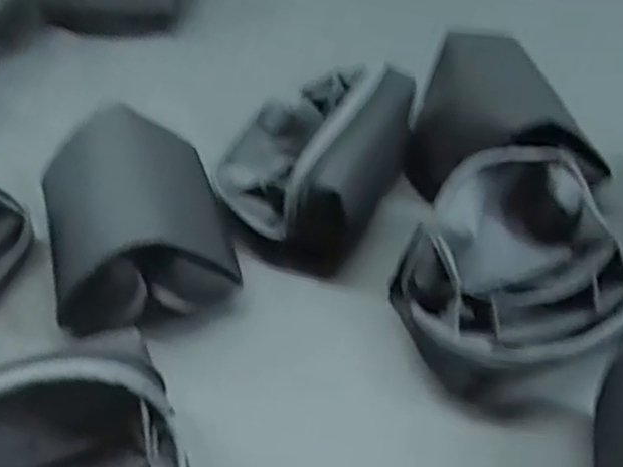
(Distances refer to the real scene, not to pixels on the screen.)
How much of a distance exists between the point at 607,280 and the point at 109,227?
37.3 centimetres

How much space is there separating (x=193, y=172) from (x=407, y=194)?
0.209m

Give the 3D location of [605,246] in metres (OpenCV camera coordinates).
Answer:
(0.219, 0.009, 0.550)

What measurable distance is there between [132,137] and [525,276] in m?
0.327

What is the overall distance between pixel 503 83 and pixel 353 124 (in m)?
0.186

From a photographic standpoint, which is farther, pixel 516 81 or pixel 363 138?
pixel 516 81

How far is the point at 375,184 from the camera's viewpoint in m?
0.632

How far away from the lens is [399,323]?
0.591 m

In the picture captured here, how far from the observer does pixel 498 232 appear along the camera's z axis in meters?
0.592

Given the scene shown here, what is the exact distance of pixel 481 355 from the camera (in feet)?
1.666

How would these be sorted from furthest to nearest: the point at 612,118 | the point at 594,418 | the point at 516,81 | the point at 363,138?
the point at 612,118 → the point at 516,81 → the point at 363,138 → the point at 594,418

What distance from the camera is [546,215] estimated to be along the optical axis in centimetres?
59.7

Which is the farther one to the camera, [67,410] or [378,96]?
[378,96]

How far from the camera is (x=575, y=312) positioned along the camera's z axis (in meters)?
0.548

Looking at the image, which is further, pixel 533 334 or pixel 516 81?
pixel 516 81

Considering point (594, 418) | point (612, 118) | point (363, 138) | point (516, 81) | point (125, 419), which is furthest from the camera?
point (612, 118)

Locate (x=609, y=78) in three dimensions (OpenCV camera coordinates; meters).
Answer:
(0.444, -0.232, 1.099)

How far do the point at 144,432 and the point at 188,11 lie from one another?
60.2cm

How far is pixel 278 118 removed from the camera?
69.1cm

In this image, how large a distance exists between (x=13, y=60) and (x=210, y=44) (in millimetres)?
229

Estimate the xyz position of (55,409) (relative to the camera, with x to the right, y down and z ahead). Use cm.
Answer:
(-16.5, 11.3, 45.8)

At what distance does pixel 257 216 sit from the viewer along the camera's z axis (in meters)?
0.607

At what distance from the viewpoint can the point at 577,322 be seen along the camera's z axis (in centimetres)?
54.1
